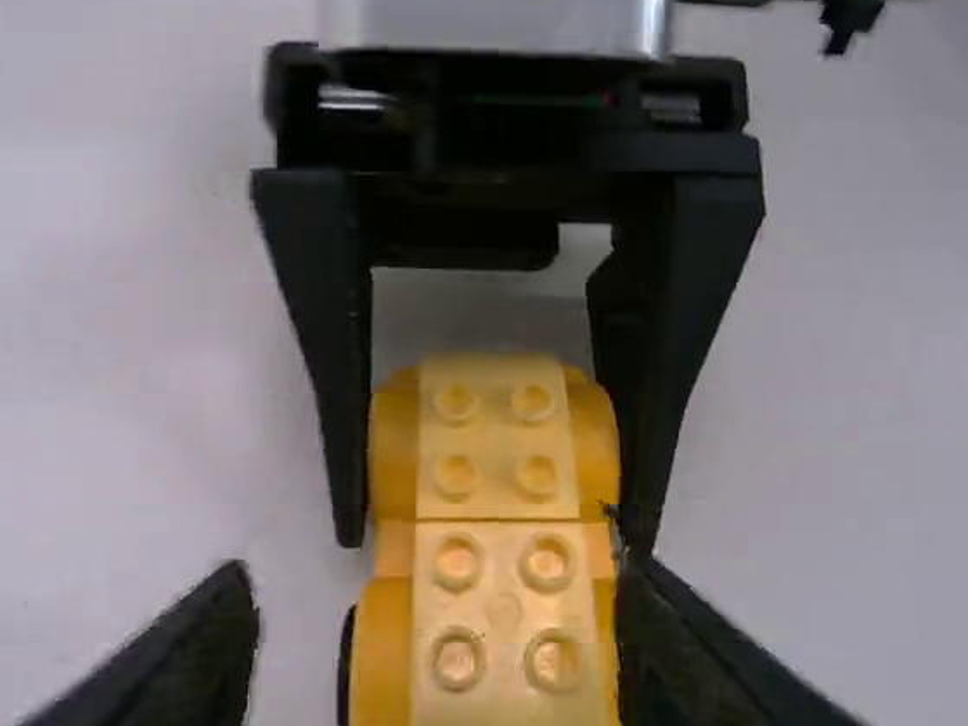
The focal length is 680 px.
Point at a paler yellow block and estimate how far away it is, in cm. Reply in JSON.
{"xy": [482, 650], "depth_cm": 11.2}
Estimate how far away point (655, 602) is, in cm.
7.5
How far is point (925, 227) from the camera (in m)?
0.230
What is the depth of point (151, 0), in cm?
32.1
